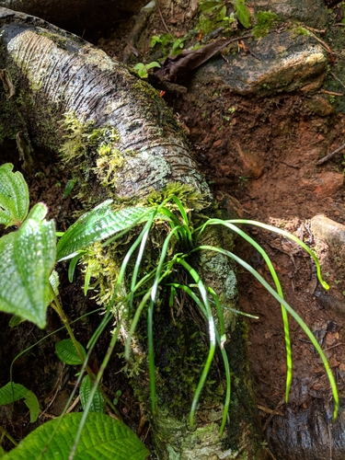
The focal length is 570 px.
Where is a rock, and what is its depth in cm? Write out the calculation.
Pixel: (270, 65)
Endpoints: (196, 76), (327, 58)
Size in pixels = √((327 − 196)² + (76 − 58)²) = 132 px
Real size ≈ 16.5 cm
Distance = focal length × real size / size in pixels = 570 × 16.5 / 132 = 71.2 cm
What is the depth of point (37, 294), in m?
0.38
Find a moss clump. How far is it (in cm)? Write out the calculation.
Pixel: (91, 149)
Endpoints: (63, 119), (115, 180)
Size in pixels = √((115 − 63)² + (180 − 119)²) = 80 px
Real size ≈ 8.6 cm
Distance = focal length × real size / size in pixels = 570 × 8.6 / 80 = 61.3 cm
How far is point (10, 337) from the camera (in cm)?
67.6
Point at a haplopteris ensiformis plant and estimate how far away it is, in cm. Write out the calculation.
Pixel: (194, 292)
Endpoints: (70, 275), (310, 330)
Size in pixels = √((310 − 70)² + (330 − 275)²) = 246 px
Real size ≈ 22.0 cm
Distance = focal length × real size / size in pixels = 570 × 22.0 / 246 = 51.0 cm
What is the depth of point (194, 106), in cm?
72.8
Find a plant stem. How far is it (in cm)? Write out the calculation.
Pixel: (78, 350)
Endpoints: (50, 285), (120, 419)
Size in pixels = √((120 − 50)² + (419 − 285)²) = 151 px
Real size ≈ 13.6 cm
Distance = focal length × real size / size in pixels = 570 × 13.6 / 151 = 51.3 cm
